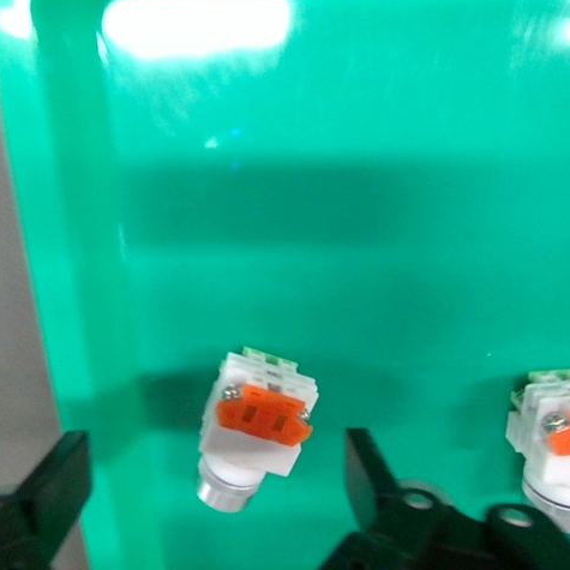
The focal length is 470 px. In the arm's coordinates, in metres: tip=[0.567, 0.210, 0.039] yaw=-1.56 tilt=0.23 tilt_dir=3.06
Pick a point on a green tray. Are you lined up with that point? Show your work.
Green tray: at (369, 189)
Spot straight below the gripper: (222, 437)
Offset right in the picture ~ 0.056 m
Offset up in the picture ~ 0.090 m
Picture right, in the arm's axes = (cos(yaw), sin(yaw)) = (cos(-1.56), sin(-1.56)) = (0.011, -1.000)
Picture up, in the arm's axes = (-sin(yaw), cos(yaw)) = (1.000, 0.011)
Move = offset right * picture right + offset up * picture up = 0.056 * (0.011, -1.000) + 0.090 * (1.000, 0.011) = (0.091, -0.055) m
Target = tip + move = (0.567, 0.210) + (0.091, -0.055) = (0.658, 0.155) m
Length of the move = sqrt(0.091**2 + (-0.055)**2) = 0.106 m
Lined up (within 0.02 m)? 0.106 >= 0.02, so no
